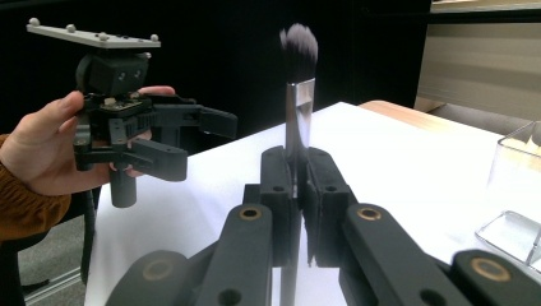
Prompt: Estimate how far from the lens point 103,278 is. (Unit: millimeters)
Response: I'd estimate 289 mm.

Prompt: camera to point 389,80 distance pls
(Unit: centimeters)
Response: 123.5 cm, roughly.

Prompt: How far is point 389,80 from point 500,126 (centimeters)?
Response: 88.1 cm

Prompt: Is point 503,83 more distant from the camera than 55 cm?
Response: Yes

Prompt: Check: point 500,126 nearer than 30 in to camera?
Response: No

